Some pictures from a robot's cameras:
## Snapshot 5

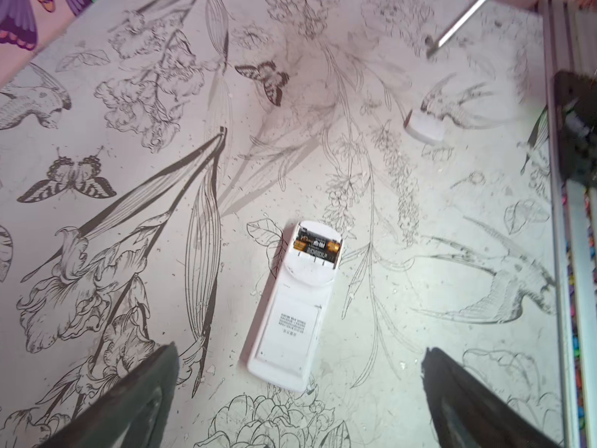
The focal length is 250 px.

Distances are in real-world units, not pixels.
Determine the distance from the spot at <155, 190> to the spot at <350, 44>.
354 millimeters
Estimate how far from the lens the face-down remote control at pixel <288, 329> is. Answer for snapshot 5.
232 millimeters
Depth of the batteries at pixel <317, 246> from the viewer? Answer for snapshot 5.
263 millimeters
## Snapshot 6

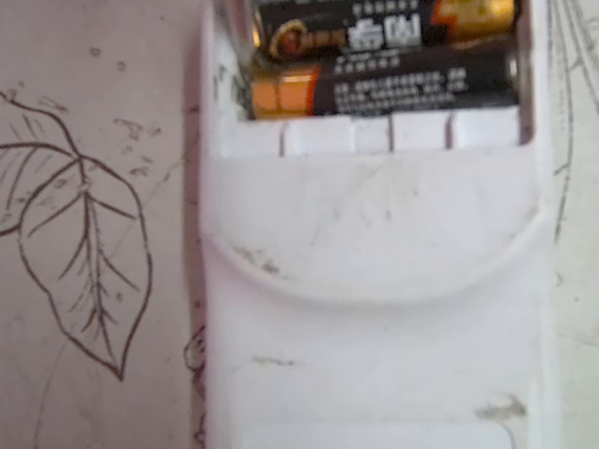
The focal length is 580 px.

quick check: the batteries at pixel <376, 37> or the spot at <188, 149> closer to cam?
the batteries at pixel <376, 37>
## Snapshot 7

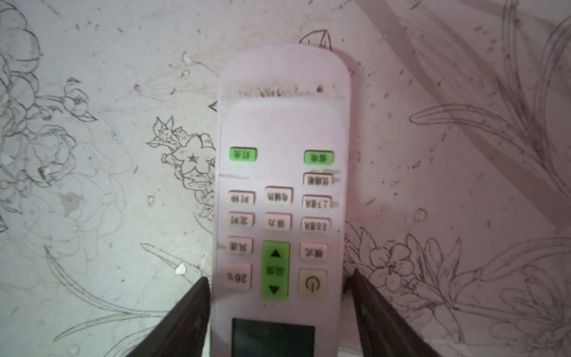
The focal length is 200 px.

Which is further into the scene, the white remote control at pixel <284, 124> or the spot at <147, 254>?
the spot at <147, 254>
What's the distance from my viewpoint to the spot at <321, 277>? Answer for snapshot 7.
81 millimeters
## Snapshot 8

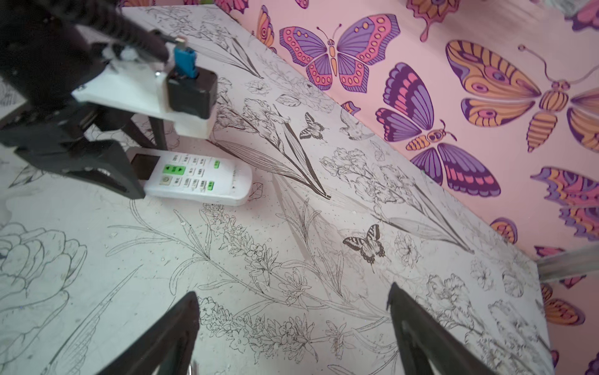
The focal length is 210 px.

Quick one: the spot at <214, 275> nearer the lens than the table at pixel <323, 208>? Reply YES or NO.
YES
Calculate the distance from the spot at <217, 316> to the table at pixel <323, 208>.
222 millimeters
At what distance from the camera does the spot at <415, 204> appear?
468 millimeters
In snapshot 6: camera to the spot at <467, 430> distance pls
82 millimeters
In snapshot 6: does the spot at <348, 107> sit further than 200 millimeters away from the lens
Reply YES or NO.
NO
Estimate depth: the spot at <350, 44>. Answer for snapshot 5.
395 millimeters
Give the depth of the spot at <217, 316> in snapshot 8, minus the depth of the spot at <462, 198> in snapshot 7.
152 millimeters
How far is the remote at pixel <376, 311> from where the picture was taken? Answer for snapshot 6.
87 millimeters
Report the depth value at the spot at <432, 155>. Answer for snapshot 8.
553 millimeters
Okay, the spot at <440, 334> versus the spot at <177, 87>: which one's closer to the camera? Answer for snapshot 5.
the spot at <440, 334>
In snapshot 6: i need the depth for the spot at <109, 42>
124 millimeters
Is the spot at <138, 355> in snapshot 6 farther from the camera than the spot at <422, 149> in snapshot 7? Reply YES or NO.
YES
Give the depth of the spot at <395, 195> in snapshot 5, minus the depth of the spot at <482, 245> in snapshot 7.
214 millimeters
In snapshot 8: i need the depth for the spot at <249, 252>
296 millimeters
